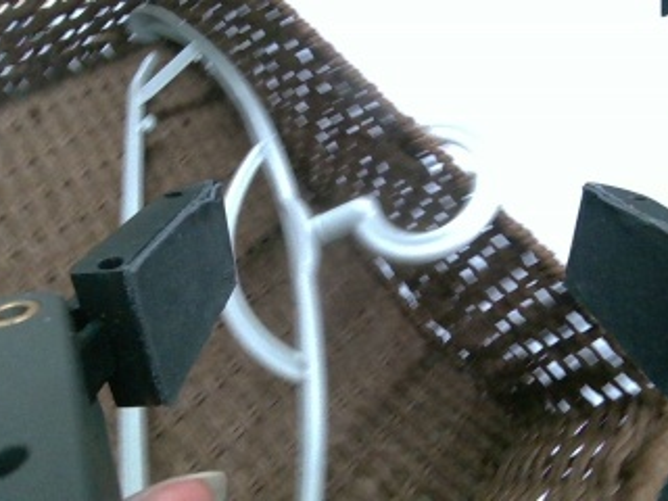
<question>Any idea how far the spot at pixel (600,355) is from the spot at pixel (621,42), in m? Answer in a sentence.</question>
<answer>The 3D distance between the spot at pixel (600,355) and the spot at pixel (621,42) comes to 0.424 metres.</answer>
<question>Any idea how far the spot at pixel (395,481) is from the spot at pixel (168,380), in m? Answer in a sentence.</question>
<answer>The 3D distance between the spot at pixel (395,481) and the spot at pixel (168,380) comes to 0.186 metres.</answer>
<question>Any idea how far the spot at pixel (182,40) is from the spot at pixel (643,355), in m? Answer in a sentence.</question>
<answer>The 3D distance between the spot at pixel (182,40) and the spot at pixel (643,355) comes to 0.314 metres.</answer>
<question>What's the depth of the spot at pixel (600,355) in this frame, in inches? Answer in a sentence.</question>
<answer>From the viewpoint of this photo, the spot at pixel (600,355) is 6.7 inches away.</answer>
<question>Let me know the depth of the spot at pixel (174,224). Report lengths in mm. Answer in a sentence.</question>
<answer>The spot at pixel (174,224) has a depth from the camera of 84 millimetres.</answer>
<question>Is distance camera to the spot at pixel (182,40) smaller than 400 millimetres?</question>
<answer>Yes</answer>
